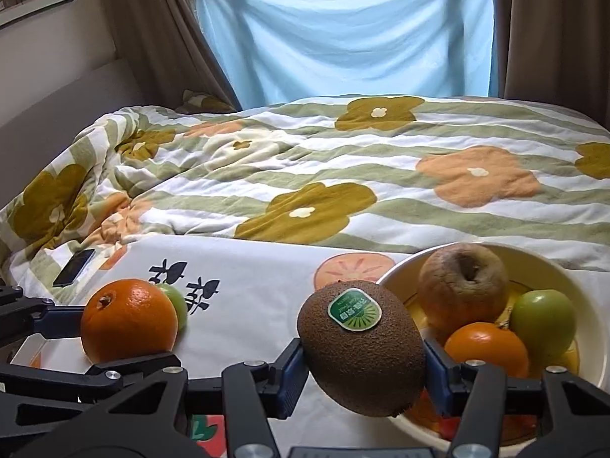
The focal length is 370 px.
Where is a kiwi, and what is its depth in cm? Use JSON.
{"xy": [371, 370], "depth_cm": 11.7}
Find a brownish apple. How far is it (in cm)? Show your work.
Position in the image: (462, 283)
Opposite edges: (418, 300), (506, 272)
Size in the image = √((506 − 418)² + (300 − 272)²) = 92 px
Physical size ≈ 7.1 cm
Distance = focal length × physical size / size in the image = 370 × 7.1 / 92 = 28.6 cm
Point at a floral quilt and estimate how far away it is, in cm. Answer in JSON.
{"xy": [390, 175], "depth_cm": 84.6}
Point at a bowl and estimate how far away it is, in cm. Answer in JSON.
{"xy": [529, 269], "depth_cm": 31.3}
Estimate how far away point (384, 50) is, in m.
1.38
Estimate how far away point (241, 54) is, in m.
1.48
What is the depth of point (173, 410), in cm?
6.7
